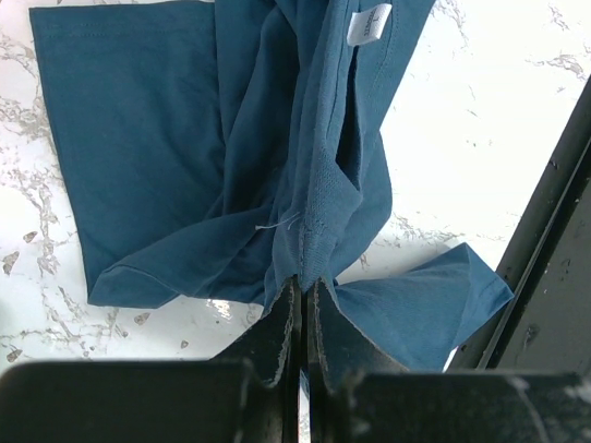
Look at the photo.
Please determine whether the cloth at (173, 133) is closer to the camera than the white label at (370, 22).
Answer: No
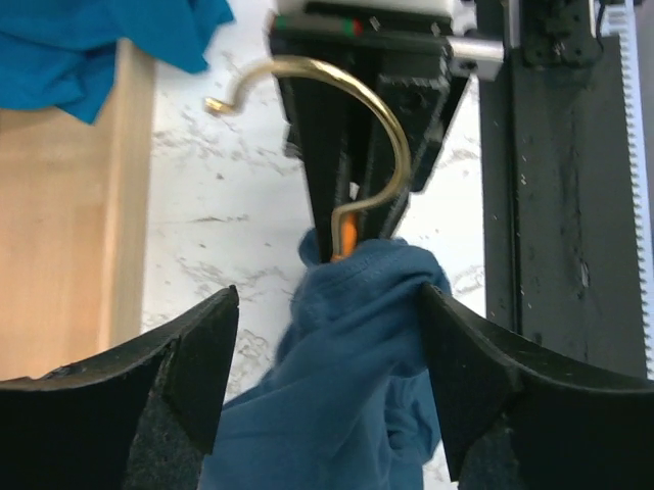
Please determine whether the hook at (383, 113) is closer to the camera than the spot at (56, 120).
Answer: Yes
